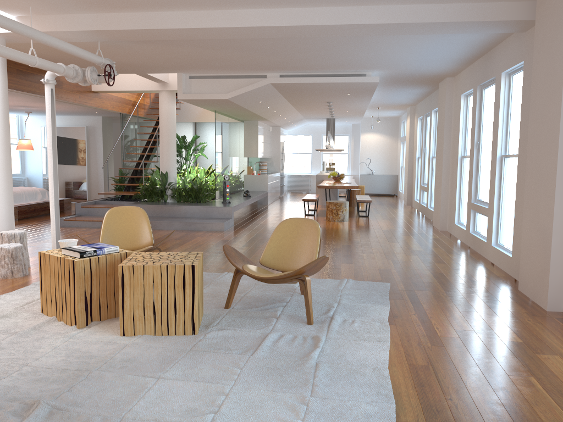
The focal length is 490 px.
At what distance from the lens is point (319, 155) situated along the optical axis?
18.1 meters

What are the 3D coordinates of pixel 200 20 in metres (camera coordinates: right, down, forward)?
(-0.85, -2.00, 5.10)

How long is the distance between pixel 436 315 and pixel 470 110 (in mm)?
4859

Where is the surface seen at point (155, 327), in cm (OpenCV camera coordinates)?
(-90, 83, 349)

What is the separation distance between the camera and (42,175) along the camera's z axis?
528 inches

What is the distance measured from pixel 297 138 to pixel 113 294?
1491 centimetres

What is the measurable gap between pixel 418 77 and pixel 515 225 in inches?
160

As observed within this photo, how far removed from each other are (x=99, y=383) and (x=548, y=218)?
3.71 m

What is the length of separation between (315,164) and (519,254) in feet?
43.2

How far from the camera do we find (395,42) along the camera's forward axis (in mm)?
6006

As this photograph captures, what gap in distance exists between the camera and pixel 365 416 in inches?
95.5

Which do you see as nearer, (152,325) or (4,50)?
(152,325)

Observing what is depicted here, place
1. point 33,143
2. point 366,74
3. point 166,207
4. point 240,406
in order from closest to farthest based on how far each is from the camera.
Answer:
point 240,406 < point 366,74 < point 166,207 < point 33,143

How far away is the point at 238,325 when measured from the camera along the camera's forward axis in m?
3.73

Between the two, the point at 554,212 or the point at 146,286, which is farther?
the point at 554,212

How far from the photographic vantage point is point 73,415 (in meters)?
2.38

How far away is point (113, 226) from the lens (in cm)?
518

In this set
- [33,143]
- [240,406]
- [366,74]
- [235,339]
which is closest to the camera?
[240,406]

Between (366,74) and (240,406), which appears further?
(366,74)

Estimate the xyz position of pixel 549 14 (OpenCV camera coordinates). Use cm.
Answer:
(234, -171, 425)

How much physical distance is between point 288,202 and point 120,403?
11.7m

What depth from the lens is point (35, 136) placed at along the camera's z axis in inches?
530

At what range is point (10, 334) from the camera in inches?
136
